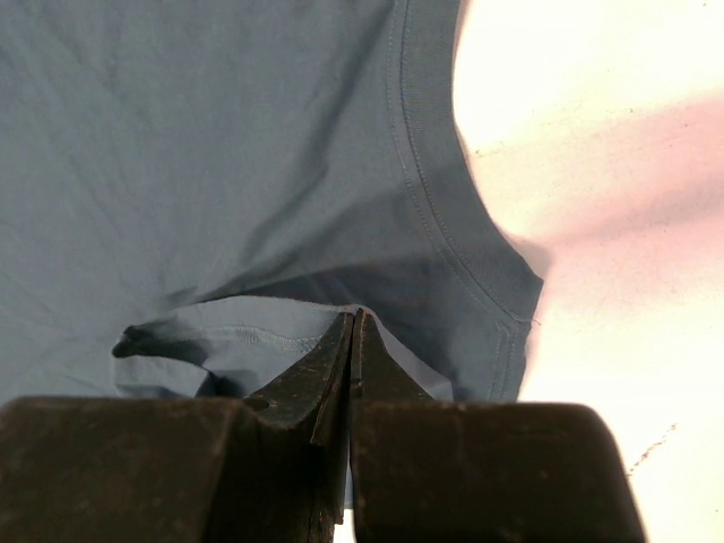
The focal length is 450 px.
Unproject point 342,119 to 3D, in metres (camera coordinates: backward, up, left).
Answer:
(-0.220, 0.074, 0.014)

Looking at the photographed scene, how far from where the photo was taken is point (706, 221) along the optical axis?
0.674 ft

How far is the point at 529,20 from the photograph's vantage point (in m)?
0.20

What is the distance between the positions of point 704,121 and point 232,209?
0.23 meters

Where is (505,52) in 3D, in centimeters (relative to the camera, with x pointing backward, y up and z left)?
(-20.2, 9.9, -6.1)

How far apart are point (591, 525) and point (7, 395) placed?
0.40 m

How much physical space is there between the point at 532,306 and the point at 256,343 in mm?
152

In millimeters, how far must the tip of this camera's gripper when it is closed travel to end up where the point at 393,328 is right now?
96

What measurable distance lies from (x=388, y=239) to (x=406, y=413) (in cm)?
20.1

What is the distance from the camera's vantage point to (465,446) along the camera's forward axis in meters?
0.03

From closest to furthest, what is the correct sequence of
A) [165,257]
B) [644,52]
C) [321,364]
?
1. [321,364]
2. [644,52]
3. [165,257]

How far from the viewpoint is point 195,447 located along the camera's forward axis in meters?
0.03

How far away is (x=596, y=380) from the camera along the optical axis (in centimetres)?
23.4

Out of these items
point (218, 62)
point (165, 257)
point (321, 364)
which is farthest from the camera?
point (165, 257)

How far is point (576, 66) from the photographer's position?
19.8cm

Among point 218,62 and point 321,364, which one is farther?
point 218,62

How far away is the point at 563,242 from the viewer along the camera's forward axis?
0.22 meters

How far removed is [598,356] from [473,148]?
0.413ft

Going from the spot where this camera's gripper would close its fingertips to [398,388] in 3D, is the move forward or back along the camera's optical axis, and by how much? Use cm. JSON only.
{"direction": "back", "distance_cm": 6.5}

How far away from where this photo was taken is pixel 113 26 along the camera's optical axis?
0.23 m

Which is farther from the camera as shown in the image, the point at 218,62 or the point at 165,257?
the point at 165,257

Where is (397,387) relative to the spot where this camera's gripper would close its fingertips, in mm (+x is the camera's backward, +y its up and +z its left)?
(64, -4, -10)

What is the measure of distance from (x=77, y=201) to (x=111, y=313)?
0.229 ft

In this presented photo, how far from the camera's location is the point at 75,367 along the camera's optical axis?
290 mm

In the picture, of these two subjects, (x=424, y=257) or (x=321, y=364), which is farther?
(x=424, y=257)

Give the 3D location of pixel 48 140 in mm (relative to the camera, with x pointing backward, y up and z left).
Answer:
(-252, 74, 185)

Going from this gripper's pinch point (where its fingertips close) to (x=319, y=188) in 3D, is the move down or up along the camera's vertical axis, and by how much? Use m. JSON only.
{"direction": "up", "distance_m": 0.061}
